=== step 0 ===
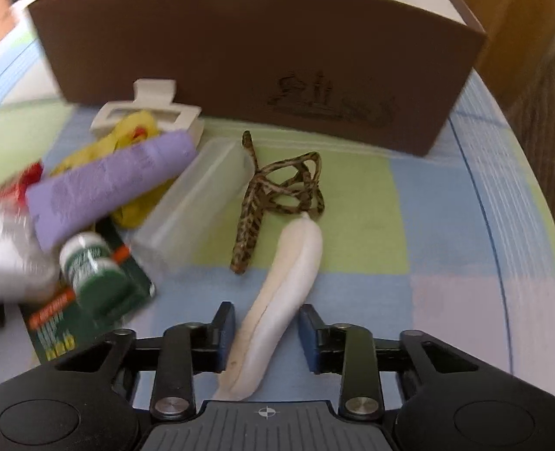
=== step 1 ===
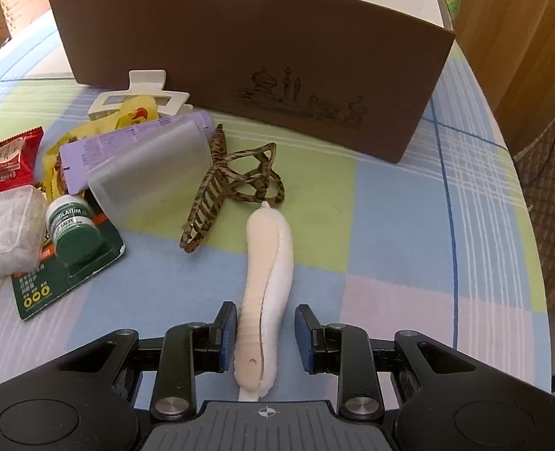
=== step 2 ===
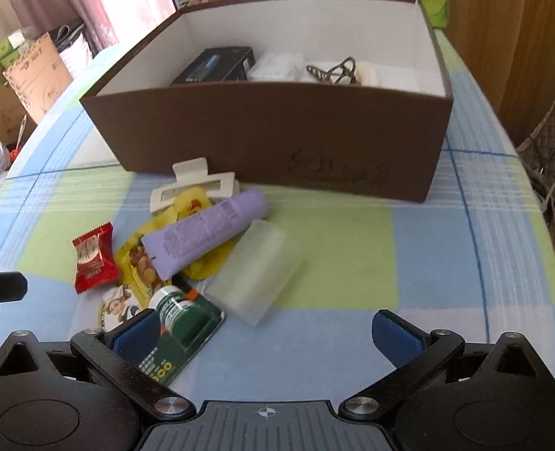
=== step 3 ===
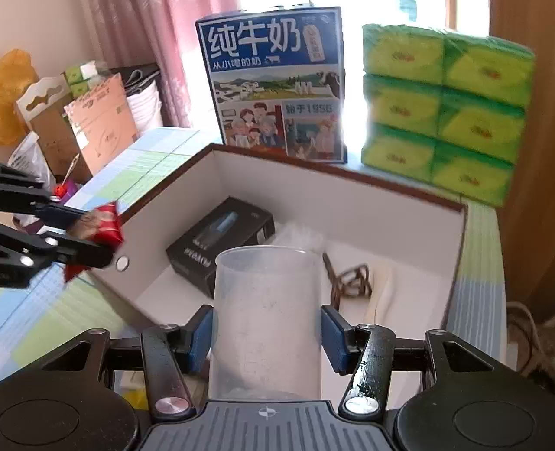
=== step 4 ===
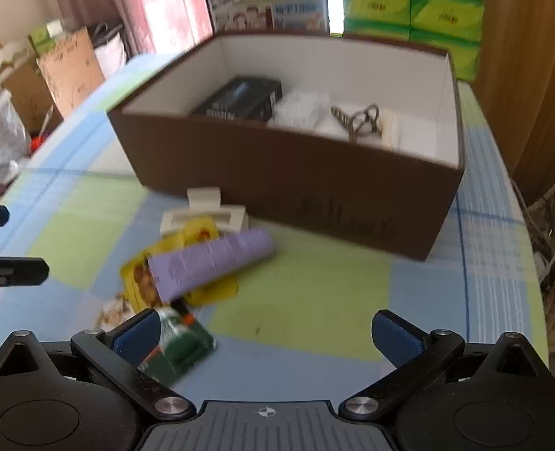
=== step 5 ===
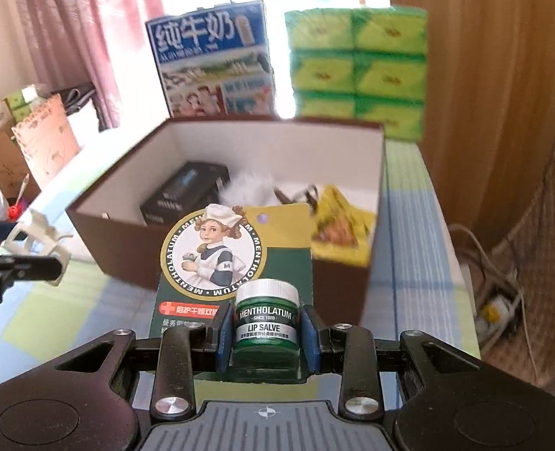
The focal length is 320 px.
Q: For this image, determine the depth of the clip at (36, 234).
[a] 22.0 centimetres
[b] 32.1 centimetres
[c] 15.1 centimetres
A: a
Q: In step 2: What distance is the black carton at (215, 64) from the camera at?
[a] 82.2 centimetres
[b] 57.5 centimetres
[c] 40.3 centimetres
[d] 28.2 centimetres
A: c
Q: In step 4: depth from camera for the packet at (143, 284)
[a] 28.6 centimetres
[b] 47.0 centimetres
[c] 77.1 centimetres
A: a
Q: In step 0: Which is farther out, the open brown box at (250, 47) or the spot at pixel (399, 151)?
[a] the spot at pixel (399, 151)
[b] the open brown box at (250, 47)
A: a
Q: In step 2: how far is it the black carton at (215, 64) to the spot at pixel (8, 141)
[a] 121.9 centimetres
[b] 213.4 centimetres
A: a
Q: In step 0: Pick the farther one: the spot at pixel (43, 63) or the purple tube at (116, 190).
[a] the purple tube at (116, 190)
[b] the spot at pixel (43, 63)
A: b
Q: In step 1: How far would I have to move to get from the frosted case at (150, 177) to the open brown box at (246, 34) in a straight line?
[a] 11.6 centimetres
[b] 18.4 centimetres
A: a
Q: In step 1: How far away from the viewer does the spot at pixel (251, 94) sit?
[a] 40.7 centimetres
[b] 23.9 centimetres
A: b
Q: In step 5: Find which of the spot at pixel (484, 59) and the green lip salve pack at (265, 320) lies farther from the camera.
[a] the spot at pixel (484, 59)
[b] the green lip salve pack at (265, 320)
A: a
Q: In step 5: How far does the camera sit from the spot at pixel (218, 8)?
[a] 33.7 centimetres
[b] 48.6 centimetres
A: b
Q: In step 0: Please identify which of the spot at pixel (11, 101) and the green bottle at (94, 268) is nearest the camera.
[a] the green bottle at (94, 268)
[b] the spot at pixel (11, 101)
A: a
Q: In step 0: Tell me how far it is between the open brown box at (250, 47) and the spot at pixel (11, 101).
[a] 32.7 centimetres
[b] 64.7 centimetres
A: a
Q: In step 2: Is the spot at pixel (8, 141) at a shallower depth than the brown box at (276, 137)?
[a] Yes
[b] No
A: b
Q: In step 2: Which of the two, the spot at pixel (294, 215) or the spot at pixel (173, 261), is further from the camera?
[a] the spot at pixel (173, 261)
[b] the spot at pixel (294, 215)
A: b
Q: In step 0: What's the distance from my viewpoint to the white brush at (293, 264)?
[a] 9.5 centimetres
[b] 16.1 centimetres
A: b
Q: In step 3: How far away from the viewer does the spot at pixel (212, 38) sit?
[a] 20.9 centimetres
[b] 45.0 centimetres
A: b
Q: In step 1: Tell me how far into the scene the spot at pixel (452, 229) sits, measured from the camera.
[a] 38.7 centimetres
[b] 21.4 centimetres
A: b
